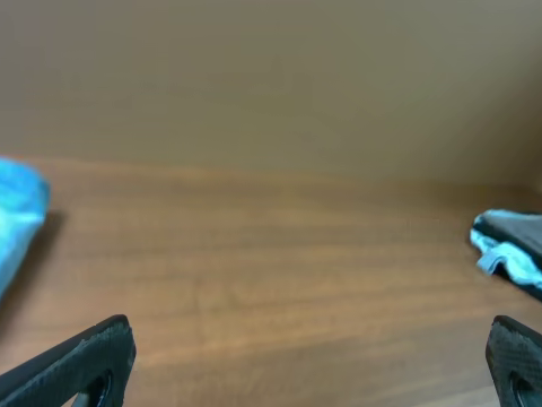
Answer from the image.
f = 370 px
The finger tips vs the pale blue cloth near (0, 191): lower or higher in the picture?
lower

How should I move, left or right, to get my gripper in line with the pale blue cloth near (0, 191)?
left

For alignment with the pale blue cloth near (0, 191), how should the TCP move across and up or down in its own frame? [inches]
left by 11.7; down by 2.7

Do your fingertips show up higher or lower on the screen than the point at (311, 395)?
higher

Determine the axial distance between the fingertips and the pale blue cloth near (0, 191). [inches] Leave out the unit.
9.6

